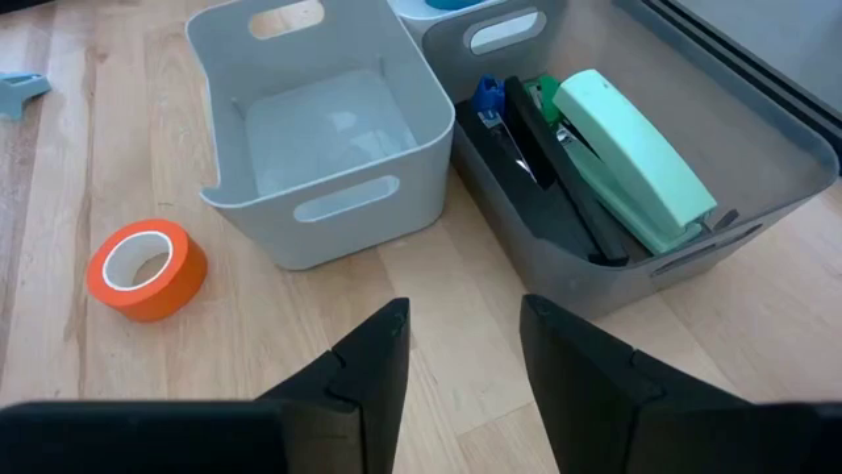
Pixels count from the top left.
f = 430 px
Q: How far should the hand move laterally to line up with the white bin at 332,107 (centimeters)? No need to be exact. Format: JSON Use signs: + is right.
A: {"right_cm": -9}
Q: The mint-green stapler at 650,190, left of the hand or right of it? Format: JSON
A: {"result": "right"}
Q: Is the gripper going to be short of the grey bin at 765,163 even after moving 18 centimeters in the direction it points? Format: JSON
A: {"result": false}
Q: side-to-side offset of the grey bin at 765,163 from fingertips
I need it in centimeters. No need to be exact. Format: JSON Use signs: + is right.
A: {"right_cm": 18}
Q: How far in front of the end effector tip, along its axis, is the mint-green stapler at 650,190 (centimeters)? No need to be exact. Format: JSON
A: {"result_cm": 14}
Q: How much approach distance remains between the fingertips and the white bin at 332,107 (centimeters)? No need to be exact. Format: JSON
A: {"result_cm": 27}
